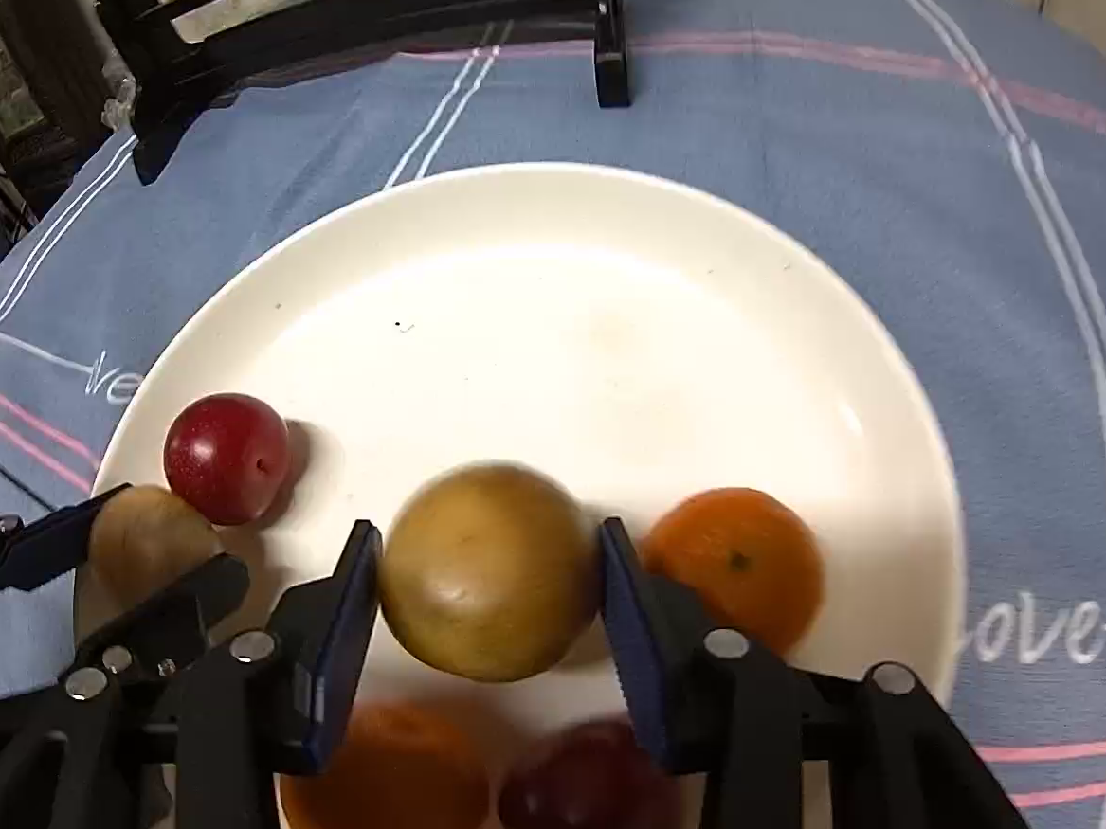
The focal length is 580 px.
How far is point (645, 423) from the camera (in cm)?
16.3
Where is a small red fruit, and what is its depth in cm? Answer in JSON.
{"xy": [226, 459], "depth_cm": 15.3}
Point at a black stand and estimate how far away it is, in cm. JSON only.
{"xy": [179, 79], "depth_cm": 36.8}
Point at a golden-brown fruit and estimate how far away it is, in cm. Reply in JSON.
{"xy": [490, 566], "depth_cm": 9.9}
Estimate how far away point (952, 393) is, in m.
0.143
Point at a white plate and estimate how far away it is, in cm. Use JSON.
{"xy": [627, 335], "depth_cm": 17.7}
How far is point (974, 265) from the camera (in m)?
0.160
